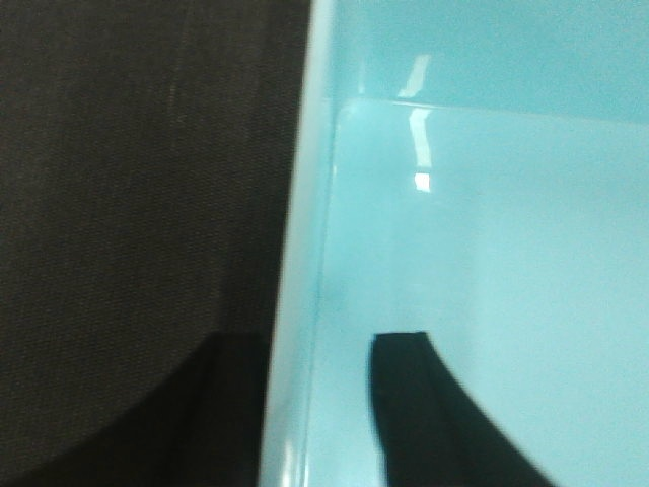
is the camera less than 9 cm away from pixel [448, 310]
Nope
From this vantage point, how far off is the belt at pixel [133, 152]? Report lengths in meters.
The camera is 0.199 m from the belt at pixel [133, 152].
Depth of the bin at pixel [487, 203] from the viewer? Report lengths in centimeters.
19.5 cm.
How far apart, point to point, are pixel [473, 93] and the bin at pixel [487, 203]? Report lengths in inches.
Straight line: 1.7 in.
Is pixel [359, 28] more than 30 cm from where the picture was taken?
Nope
